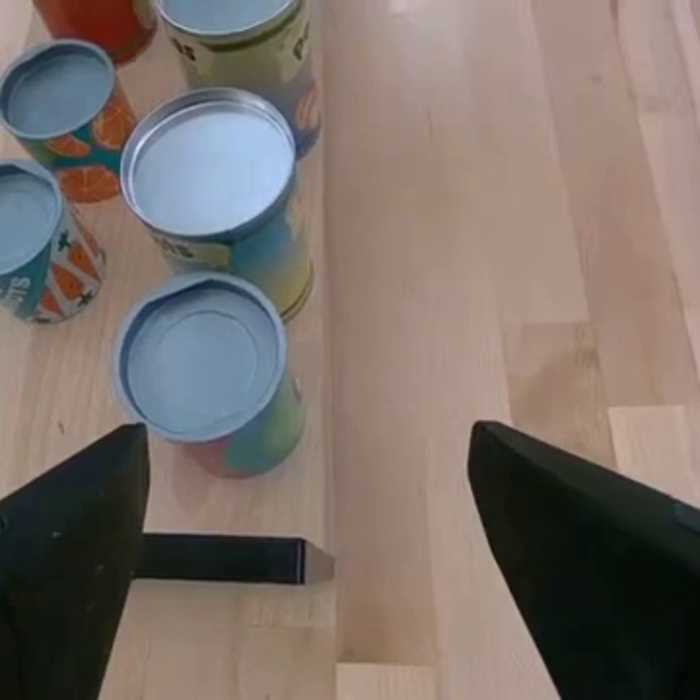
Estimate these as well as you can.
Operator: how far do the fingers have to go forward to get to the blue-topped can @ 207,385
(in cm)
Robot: Looks like 11.3 cm.
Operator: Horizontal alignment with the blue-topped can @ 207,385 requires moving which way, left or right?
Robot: Left, no doubt.
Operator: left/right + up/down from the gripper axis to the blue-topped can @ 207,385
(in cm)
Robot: You'd move 3.1 cm to the left and 3.7 cm down.
